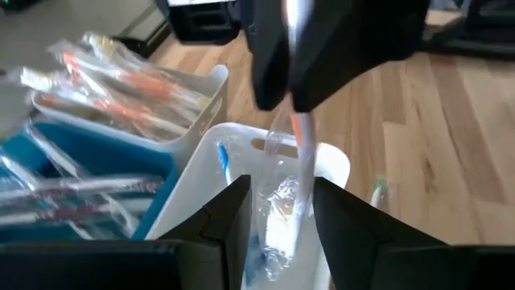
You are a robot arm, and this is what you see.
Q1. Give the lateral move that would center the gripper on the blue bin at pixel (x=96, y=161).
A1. Left: 19.3 centimeters.

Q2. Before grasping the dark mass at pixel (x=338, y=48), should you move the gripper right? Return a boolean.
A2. True

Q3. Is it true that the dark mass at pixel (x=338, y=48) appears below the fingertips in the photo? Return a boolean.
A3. False.

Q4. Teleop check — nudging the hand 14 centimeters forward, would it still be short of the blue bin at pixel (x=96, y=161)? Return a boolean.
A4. True

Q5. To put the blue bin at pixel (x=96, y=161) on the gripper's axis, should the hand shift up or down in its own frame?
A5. Down.

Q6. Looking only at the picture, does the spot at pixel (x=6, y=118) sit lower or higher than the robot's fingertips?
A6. Higher.

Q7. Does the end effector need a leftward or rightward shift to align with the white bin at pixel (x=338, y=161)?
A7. Right.

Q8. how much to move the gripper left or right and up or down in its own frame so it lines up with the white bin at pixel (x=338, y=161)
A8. Right: 6.2 centimeters, down: 3.9 centimeters.

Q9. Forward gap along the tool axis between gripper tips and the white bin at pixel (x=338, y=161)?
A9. 12.5 centimeters.

